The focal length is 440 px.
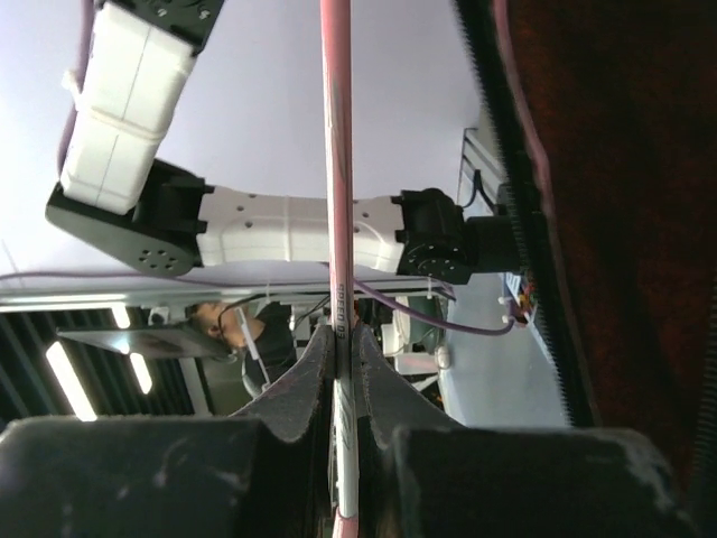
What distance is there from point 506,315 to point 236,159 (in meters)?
0.493

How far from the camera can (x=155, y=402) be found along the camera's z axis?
380.5 cm

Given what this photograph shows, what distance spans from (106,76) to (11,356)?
3195 mm

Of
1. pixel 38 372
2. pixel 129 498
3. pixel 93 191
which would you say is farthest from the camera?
pixel 38 372

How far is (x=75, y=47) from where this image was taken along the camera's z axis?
0.599 meters

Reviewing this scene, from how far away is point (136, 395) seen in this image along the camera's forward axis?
3643mm

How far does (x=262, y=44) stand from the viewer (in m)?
0.640

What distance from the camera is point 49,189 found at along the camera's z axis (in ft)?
2.345

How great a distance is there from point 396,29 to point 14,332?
121.58 inches

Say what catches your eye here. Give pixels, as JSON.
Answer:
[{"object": "thin shaft", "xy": [336, 168]}]

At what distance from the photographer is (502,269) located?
468 mm

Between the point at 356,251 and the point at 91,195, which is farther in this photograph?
the point at 356,251

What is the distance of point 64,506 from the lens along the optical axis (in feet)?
0.100

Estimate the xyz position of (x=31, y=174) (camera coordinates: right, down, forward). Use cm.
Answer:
(-52.8, -15.9, 70.1)

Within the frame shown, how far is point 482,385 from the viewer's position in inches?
27.33

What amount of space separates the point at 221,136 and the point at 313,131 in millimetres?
149

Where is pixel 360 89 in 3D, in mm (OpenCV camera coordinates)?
(3, -286, 681)
